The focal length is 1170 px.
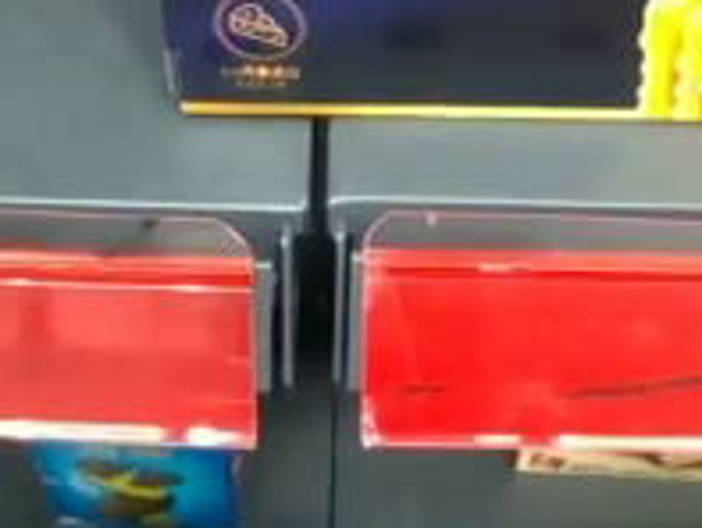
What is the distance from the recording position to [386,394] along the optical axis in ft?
0.719

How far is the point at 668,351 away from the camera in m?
0.214

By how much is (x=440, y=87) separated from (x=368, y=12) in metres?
0.022

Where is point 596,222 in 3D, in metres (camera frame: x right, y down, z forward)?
(0.044, -0.008, 0.212)

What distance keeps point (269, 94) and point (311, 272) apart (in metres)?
0.035

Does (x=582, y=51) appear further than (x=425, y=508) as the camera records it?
No

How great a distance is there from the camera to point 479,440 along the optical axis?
0.728 ft

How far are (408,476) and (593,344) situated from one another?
1.322 ft

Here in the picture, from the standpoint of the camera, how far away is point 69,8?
247 mm

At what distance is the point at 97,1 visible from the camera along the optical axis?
0.248m

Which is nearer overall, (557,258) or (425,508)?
(557,258)

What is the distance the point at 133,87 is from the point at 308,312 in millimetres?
58

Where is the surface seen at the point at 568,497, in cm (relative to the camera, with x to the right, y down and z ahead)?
(11.0, 11.9, 59.8)

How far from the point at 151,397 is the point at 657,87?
113mm

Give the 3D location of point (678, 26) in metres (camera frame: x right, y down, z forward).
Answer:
(0.059, -0.043, 0.209)

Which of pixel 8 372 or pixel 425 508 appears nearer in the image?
pixel 8 372

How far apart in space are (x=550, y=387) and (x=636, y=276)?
26mm

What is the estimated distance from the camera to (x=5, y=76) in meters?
0.235

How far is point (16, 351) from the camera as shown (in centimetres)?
21.9

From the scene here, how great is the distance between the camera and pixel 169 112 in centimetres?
22.9

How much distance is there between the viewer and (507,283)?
21.0cm
